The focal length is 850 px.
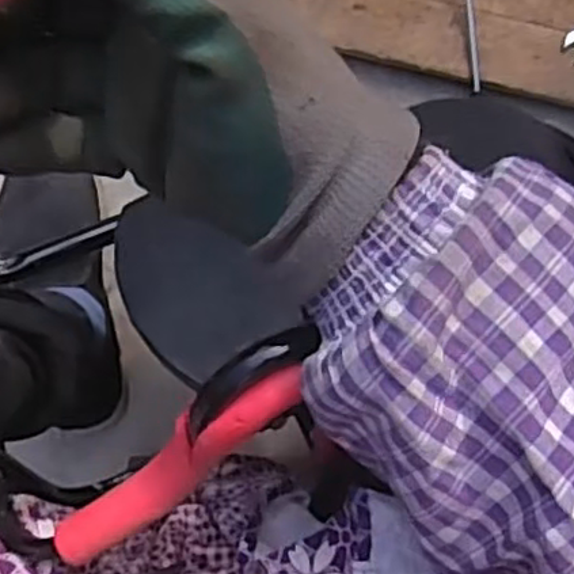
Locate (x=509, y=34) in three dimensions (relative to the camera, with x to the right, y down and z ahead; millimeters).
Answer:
(206, -233, 765)

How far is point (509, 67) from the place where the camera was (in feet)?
2.510

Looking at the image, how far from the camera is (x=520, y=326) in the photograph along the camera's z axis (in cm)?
25.1

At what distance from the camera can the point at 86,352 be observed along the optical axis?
0.690 metres

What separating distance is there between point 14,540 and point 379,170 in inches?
10.04

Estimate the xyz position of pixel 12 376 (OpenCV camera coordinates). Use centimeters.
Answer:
(-17.0, 5.6, 55.8)

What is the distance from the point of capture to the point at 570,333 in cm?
25.5

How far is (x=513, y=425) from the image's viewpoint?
0.247 meters

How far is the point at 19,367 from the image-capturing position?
0.570 metres

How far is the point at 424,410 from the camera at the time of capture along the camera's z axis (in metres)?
0.253

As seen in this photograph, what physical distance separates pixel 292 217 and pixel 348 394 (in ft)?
0.192

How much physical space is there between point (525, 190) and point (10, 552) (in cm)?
27.9

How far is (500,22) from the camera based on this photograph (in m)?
0.765

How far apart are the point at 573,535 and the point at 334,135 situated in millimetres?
139

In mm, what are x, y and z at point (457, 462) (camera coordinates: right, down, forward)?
(54, 54, 262)

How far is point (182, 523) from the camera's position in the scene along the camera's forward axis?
1.639ft
